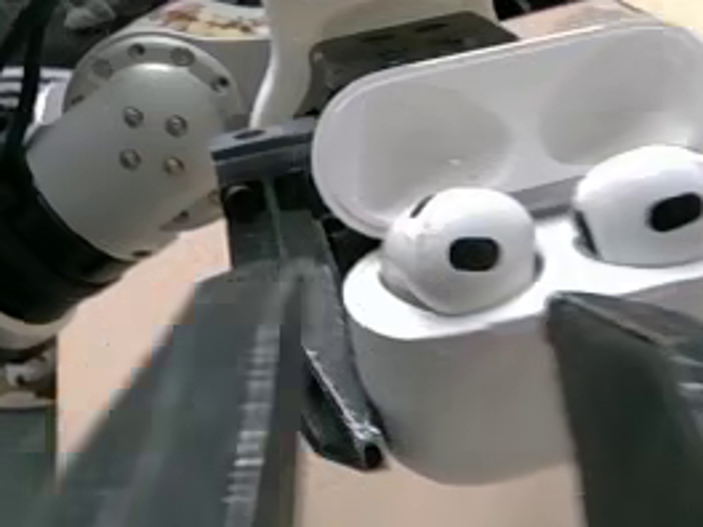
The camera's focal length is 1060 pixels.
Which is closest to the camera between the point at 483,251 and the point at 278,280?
The point at 278,280.
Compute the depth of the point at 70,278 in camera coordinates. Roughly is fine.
30 centimetres.
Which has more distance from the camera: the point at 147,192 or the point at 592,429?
The point at 147,192.
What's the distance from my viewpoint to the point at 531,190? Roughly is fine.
14 centimetres.
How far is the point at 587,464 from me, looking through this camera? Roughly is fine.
9 centimetres.
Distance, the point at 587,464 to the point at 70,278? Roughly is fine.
24 centimetres.
